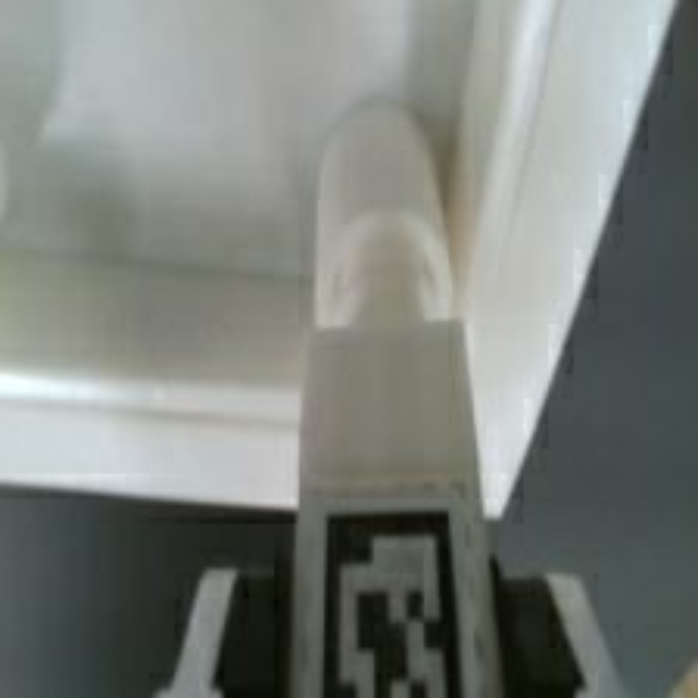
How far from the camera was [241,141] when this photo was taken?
0.13 m

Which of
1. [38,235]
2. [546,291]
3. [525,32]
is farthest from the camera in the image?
[38,235]

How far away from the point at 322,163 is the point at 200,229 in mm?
37

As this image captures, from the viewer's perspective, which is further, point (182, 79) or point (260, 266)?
point (260, 266)

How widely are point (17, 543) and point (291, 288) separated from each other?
0.15m

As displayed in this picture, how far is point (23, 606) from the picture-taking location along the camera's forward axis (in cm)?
22.8

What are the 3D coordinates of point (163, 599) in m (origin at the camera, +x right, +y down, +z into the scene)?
(-0.088, 0.067, 0.228)

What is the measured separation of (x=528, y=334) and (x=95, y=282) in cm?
11.8

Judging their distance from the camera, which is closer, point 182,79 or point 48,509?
point 182,79

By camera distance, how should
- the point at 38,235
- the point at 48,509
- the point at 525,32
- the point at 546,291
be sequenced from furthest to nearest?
the point at 48,509 > the point at 38,235 > the point at 546,291 > the point at 525,32

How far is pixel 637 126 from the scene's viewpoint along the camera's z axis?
0.13 m

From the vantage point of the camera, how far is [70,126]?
0.417 feet

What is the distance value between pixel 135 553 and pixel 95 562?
19mm

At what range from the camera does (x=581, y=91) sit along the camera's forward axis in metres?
0.10

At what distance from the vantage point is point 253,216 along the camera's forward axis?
140 mm

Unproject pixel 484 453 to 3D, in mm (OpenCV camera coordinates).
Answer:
(38, 18, 143)

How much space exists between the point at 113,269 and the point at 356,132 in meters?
0.07

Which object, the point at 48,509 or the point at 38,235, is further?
the point at 48,509

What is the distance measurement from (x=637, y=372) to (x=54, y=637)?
26.5 centimetres

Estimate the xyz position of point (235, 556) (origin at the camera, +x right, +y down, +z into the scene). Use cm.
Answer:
(-5.2, 5.2, 21.5)

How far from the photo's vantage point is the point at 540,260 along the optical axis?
0.11 m

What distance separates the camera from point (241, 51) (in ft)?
0.40

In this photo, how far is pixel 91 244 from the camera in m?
0.14
